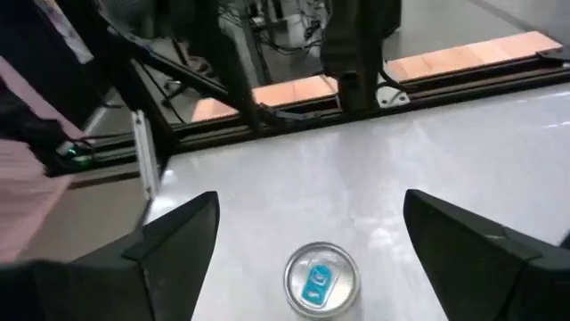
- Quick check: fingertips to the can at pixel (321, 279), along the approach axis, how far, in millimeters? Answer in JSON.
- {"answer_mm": 54}
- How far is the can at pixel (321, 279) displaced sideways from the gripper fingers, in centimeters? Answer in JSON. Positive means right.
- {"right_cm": 1.5}
